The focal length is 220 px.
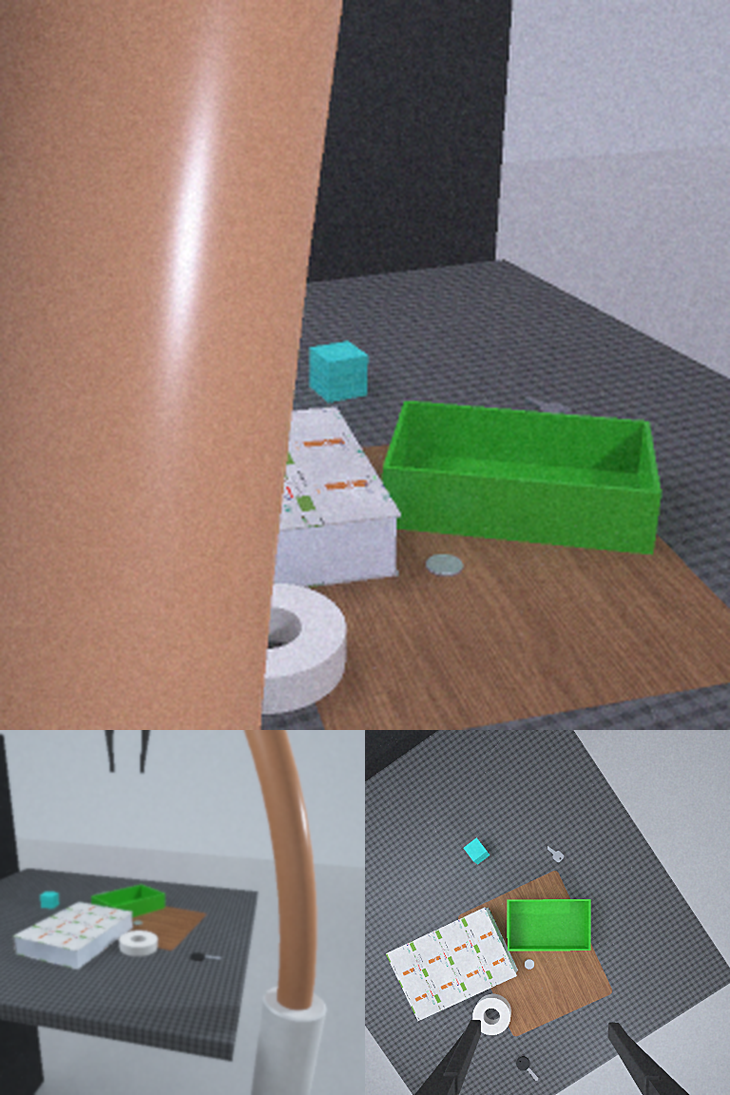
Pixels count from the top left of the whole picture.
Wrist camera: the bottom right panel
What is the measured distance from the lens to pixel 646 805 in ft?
4.405

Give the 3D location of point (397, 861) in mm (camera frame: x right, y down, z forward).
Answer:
(-294, -99, 405)

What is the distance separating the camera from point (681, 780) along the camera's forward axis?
4.442 ft

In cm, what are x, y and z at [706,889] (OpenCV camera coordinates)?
(93.4, -13.7, 138.1)

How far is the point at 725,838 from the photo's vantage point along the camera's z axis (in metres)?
1.381

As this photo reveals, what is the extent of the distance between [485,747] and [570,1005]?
526mm

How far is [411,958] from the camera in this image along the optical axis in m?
0.376

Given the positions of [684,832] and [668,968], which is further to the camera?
[684,832]

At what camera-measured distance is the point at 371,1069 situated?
49.74 inches

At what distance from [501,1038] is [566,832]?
16.73 inches

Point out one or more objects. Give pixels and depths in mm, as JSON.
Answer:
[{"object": "book", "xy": [452, 963], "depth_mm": 382}, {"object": "coin", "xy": [528, 964], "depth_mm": 426}, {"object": "block", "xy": [476, 850], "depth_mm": 386}, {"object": "key", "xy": [556, 854], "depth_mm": 423}, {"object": "tray", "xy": [548, 924], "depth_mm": 425}]

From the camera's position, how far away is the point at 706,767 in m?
1.362

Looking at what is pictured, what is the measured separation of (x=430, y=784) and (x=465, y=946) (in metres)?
0.319

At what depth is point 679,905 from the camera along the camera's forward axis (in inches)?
17.55

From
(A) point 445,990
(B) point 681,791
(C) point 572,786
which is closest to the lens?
(A) point 445,990

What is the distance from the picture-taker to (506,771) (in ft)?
1.363

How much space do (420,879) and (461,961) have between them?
18.1 cm
